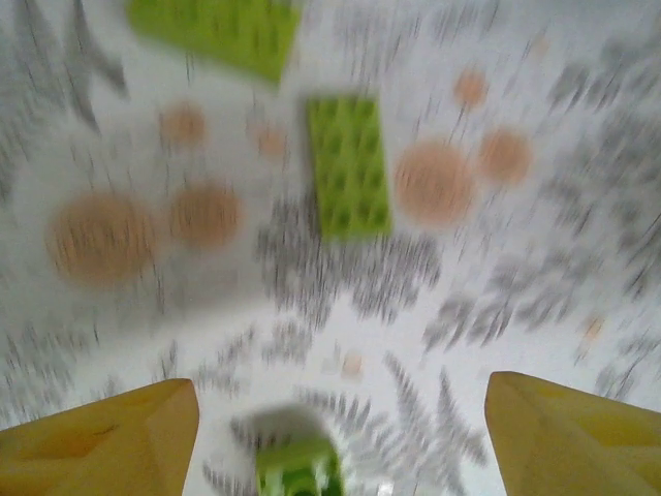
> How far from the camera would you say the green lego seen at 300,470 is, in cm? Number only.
15.0
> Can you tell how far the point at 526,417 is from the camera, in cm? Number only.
7.5
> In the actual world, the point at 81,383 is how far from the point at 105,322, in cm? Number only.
2.5
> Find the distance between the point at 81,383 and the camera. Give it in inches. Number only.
6.1
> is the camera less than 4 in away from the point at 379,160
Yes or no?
No
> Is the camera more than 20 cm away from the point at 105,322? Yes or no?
No
